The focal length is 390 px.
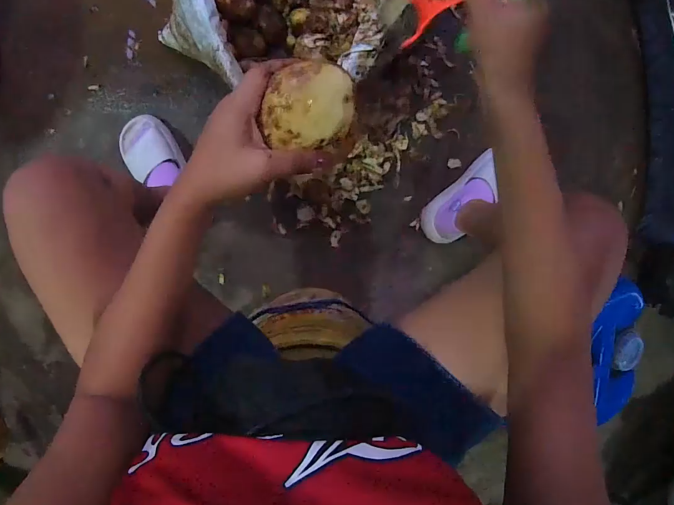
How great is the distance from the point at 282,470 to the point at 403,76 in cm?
72.9

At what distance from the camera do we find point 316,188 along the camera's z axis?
758 mm

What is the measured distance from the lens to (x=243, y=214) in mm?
760

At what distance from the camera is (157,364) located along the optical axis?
0.994ft

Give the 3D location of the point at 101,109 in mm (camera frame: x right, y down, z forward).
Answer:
(-497, -318, 680)

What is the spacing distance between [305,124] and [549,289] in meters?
0.223

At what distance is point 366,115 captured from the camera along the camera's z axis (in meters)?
0.736

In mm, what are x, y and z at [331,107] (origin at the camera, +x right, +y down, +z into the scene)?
(-1, -109, 278)

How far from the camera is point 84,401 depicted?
9.46 inches

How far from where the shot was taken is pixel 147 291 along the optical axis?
10.77 inches

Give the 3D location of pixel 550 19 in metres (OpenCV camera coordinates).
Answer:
(0.182, -0.177, 0.230)

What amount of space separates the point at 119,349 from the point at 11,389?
106.9 centimetres

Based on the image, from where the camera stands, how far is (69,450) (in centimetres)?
19.8

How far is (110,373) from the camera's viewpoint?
10.09 inches

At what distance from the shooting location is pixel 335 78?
10.67 inches
